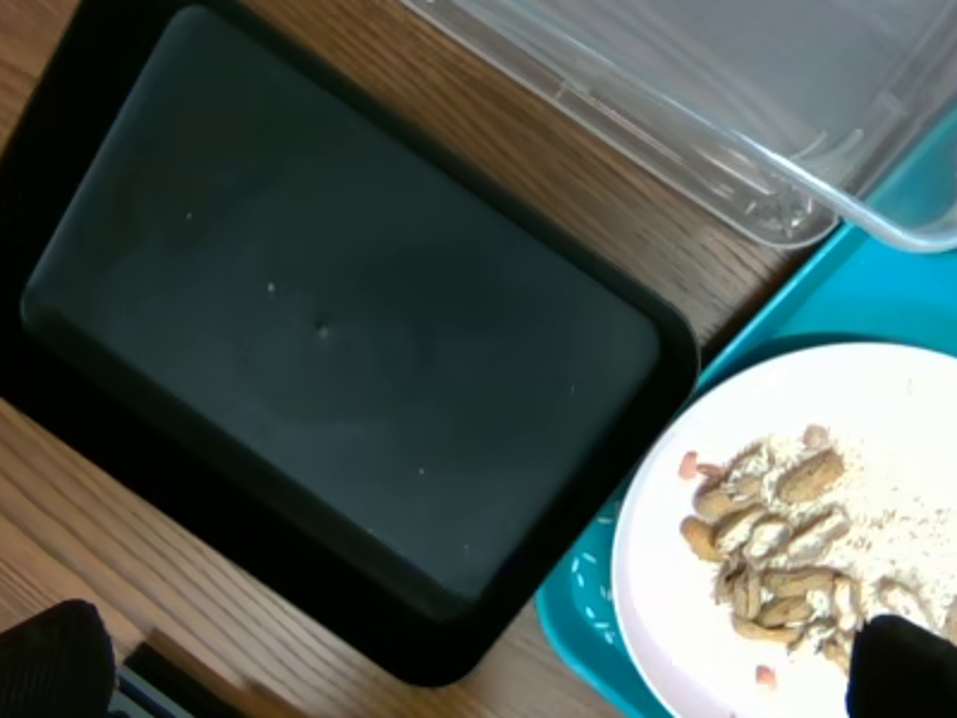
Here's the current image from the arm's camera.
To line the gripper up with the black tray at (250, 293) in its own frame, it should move 101 mm left and 46 mm down.
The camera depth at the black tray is 337 mm.
